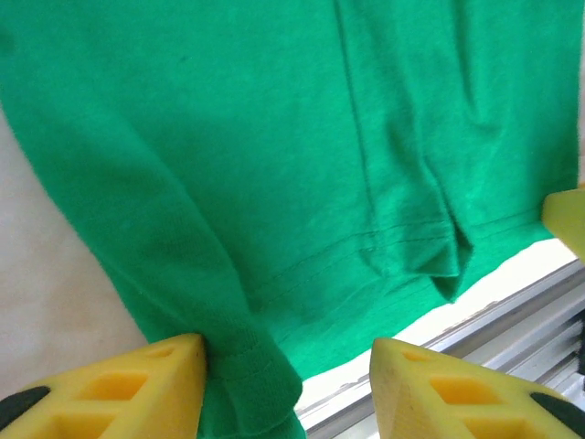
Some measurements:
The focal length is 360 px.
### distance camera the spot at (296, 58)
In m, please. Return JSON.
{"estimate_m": 0.101}

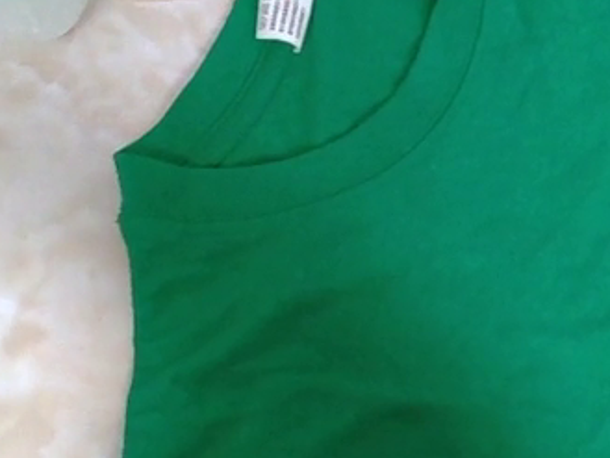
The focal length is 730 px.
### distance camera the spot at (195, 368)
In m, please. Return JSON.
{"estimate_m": 0.245}

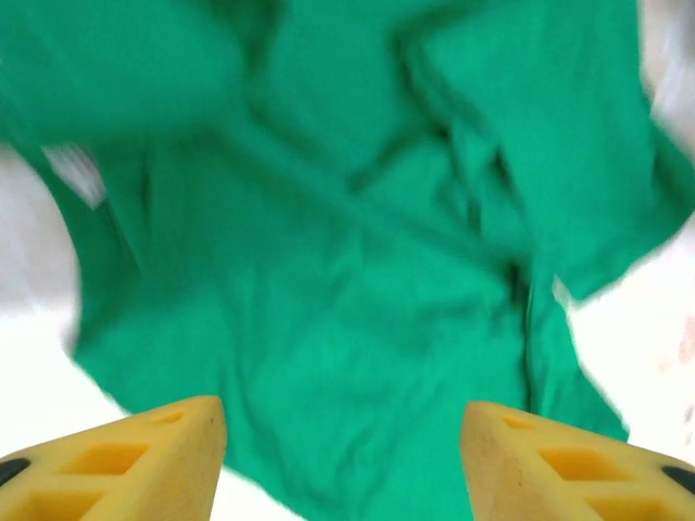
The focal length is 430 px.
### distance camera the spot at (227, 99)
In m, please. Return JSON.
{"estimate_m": 0.219}

